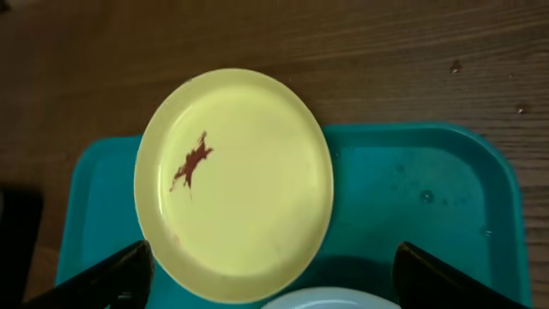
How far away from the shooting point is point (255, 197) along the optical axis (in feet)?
0.766

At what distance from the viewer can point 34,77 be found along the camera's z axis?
1.392 ft

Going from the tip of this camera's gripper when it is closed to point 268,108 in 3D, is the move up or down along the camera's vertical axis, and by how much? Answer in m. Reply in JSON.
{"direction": "up", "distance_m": 0.070}

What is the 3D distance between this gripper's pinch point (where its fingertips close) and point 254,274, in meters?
0.149

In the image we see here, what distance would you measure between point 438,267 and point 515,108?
0.174 m

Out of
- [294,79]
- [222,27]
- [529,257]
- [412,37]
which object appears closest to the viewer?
[529,257]

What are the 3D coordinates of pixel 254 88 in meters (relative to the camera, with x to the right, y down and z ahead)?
(-0.014, -0.052, 0.223)

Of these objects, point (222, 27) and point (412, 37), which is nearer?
point (412, 37)

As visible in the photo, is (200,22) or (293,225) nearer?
(293,225)

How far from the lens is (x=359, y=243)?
0.206 meters

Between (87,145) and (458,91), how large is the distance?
400 millimetres

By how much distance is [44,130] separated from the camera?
0.392 metres

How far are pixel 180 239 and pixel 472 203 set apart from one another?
0.237 meters

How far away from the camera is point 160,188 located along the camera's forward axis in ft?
0.876

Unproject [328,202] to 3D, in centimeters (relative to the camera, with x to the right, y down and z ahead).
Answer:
(3.8, 3.3, 19.1)

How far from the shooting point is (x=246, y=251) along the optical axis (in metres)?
0.234

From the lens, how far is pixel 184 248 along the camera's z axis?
0.843ft

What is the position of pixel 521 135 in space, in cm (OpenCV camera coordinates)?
(16.3, -1.2, 18.1)

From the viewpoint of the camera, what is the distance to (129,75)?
34.0 centimetres

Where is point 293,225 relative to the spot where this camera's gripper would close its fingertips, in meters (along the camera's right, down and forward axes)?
(0.017, 0.020, 0.119)

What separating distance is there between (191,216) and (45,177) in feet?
0.848

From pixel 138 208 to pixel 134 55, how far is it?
198mm

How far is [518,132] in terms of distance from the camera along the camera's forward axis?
181mm

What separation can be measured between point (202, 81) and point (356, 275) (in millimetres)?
198

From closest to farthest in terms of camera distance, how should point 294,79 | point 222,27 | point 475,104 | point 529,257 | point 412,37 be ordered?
point 529,257
point 475,104
point 412,37
point 294,79
point 222,27

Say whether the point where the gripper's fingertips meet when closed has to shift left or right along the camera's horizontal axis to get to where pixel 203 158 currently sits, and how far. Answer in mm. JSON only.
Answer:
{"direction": "left", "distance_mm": 62}
